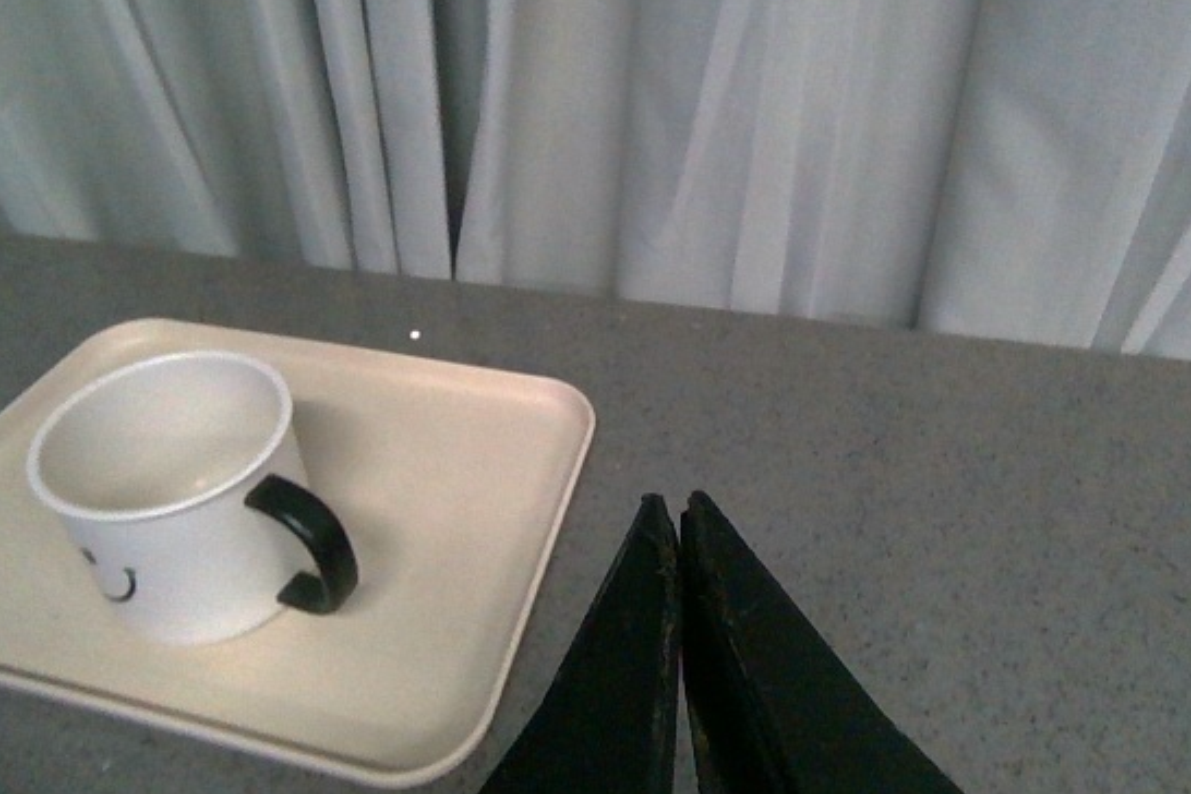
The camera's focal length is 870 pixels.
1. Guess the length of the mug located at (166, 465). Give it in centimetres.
11.8 centimetres
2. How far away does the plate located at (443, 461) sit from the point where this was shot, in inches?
17.5 inches
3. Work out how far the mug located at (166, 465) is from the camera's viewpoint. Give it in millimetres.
381 millimetres
